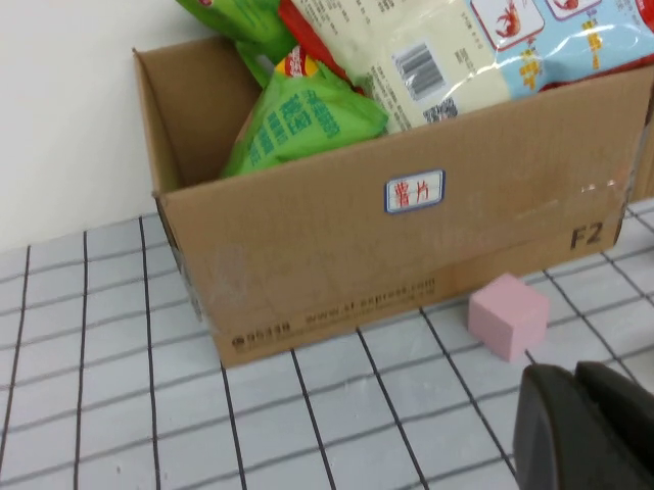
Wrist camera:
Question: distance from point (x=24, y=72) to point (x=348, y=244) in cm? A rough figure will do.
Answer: About 29 centimeters apart.

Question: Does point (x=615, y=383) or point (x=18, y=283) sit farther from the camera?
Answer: My answer is point (x=18, y=283).

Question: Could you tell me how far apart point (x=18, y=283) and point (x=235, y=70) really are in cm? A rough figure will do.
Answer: 25 centimeters

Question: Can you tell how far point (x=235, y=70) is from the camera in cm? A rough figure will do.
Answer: It's 49 centimeters away.

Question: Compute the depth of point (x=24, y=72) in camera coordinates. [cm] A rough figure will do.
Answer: It's roughly 47 centimeters from the lens.

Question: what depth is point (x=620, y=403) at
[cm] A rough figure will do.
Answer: Around 9 centimeters.

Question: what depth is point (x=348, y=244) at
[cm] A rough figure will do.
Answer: Somewhere near 37 centimeters.

